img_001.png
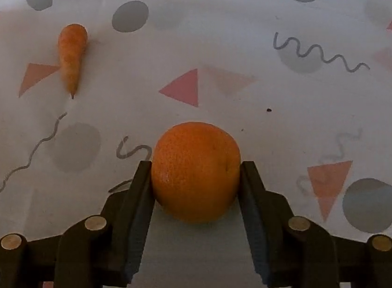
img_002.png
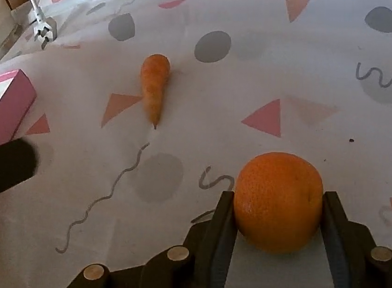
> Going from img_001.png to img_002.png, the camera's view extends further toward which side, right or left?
left
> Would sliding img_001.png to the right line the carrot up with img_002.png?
yes
